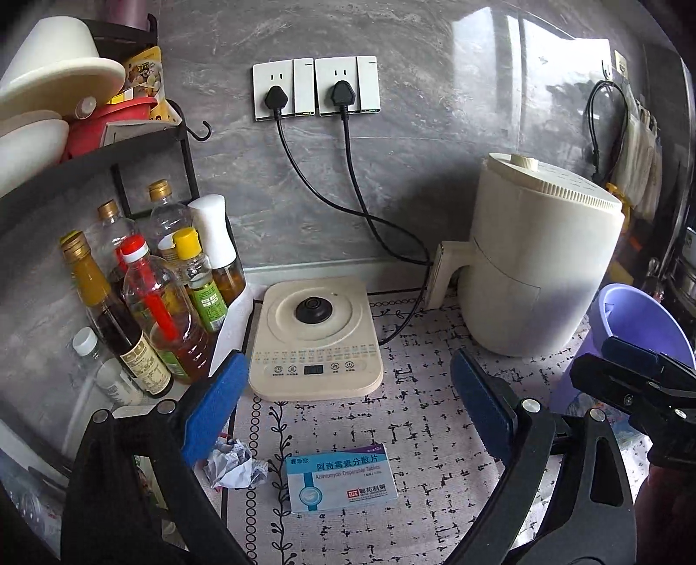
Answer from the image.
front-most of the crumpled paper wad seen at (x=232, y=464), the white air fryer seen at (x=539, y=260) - The crumpled paper wad
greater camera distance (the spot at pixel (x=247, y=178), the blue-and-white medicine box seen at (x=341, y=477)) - The spot at pixel (x=247, y=178)
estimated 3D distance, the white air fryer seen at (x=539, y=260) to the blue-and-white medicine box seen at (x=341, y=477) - 12.1 in
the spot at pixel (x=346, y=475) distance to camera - 8.3 in
